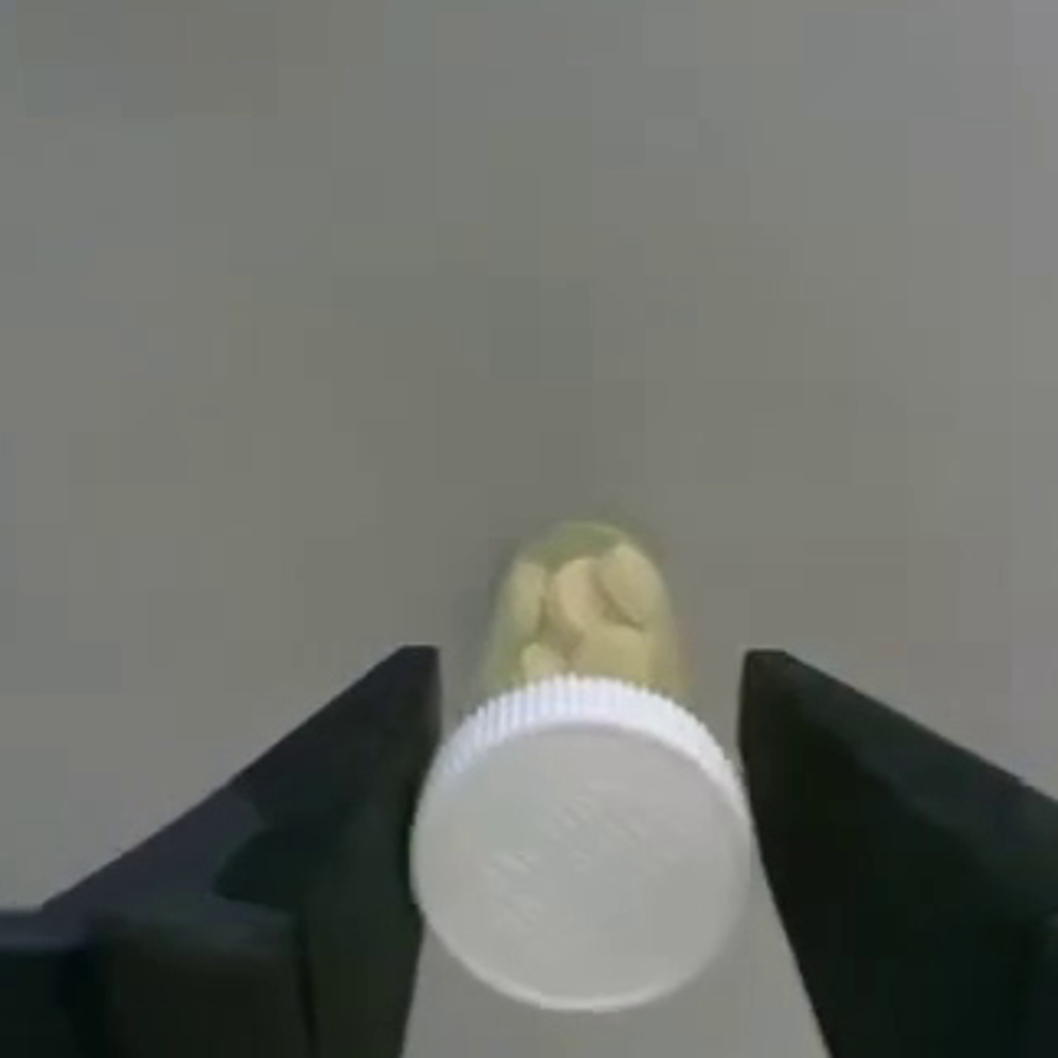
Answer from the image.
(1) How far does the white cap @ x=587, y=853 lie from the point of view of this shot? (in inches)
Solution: ~3.2in
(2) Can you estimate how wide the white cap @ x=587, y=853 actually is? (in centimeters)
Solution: ~2.5cm
